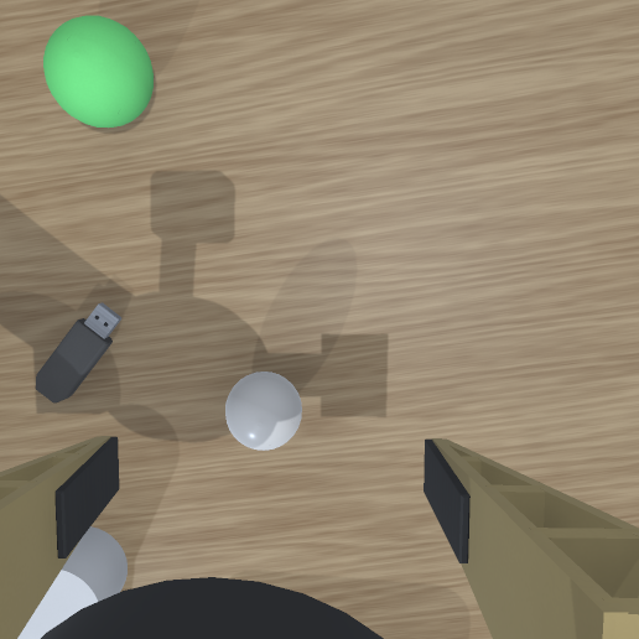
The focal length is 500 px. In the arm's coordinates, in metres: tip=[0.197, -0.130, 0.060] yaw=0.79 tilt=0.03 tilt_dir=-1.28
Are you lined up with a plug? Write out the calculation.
Plug: pixel (77, 354)
Going straight down, the gripper lands at: (281, 403)
Gap right in the image: about -0.096 m
Gap up in the image: about 0.016 m
Image right, in the arm's axes = (cos(yaw), sin(yaw)) = (cos(0.79), sin(0.79)) = (0.704, 0.710)
Image up, in the arm's axes = (-sin(yaw), cos(yaw)) = (-0.710, 0.704)
Move = gap right * image right + gap up * image up = -0.096 * (0.704, 0.710) + 0.016 * (-0.710, 0.704) = (-0.079, -0.057) m
New position = tip + move = (0.197, -0.130) + (-0.079, -0.057) = (0.118, -0.187) m
Distance to move = sqrt((-0.079)^2 + (-0.057)^2) = 0.097 m
Lined up (within 0.02 m)? 0.097 >= 0.02, so no
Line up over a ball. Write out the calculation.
Ball: pixel (263, 410)
Going straight down, the gripper lands at: (281, 403)
Gap right in the image: about -0.007 m
Gap up in the image: about -0.001 m
Image right, in the arm's axes = (cos(yaw), sin(yaw)) = (cos(0.79), sin(0.79)) = (0.704, 0.710)
Image up, in the arm's axes = (-sin(yaw), cos(yaw)) = (-0.710, 0.704)
Move = gap right * image right + gap up * image up = -0.007 * (0.704, 0.710) + (-0.001) * (-0.710, 0.704) = (-0.004, -0.006) m
New position = tip + move = (0.197, -0.130) + (-0.004, -0.006) = (0.193, -0.136) m
Distance to move = sqrt((-0.004)^2 + (-0.006)^2) = 0.007 m
Lined up to begin with (within 0.02 m)? 0.007 < 0.02, so yes
